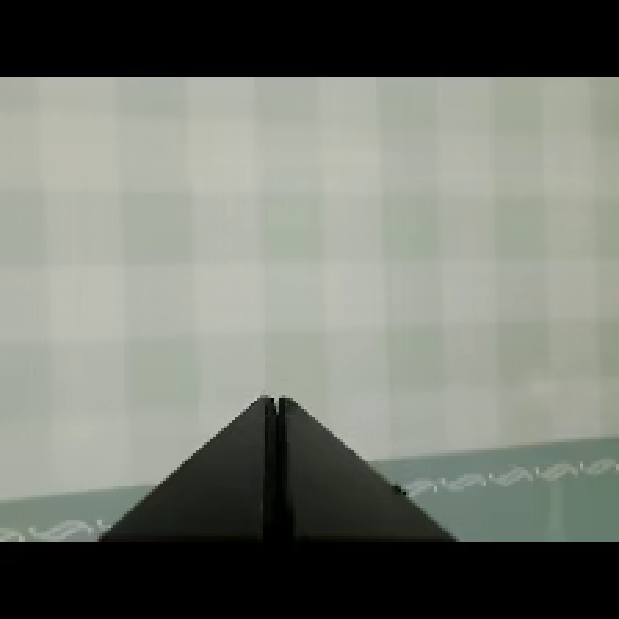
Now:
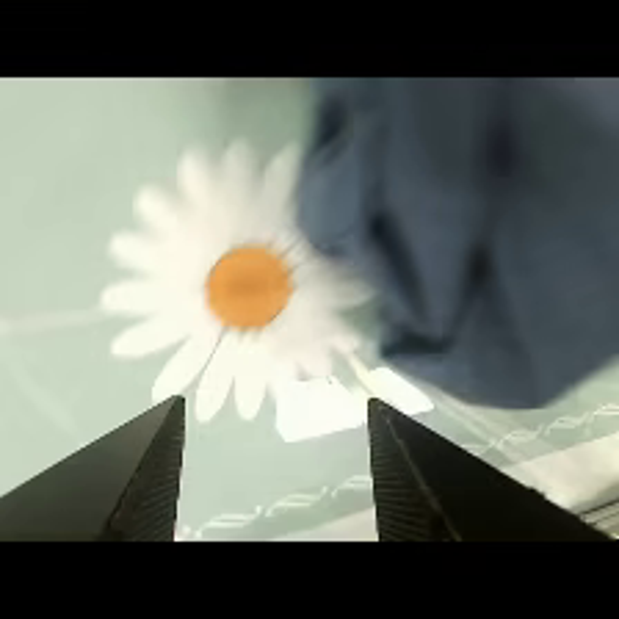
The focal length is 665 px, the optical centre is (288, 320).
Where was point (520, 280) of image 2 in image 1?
out of view
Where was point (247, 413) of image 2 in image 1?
out of view
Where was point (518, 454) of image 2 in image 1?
out of view
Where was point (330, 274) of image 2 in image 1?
out of view
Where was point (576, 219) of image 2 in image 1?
out of view
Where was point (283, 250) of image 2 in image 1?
out of view
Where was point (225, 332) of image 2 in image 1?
out of view
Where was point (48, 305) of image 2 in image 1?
out of view
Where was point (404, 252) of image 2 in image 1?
out of view
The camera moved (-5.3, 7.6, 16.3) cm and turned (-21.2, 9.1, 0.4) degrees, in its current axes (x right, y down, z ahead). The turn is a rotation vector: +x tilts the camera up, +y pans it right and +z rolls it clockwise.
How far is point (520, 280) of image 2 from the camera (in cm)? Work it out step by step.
In image 1: out of view, so can't triangulate
Depth: about 34.0 cm
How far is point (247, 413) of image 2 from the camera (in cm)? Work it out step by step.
In image 1: out of view, so can't triangulate
Depth: about 29.2 cm
